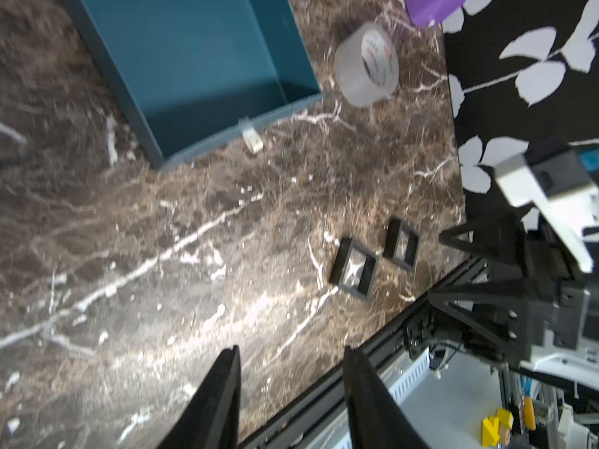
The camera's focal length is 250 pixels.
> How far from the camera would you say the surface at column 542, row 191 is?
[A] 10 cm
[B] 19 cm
B
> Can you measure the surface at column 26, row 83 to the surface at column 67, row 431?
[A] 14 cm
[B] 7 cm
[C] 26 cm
C
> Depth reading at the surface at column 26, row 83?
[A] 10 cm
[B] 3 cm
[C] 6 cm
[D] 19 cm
D
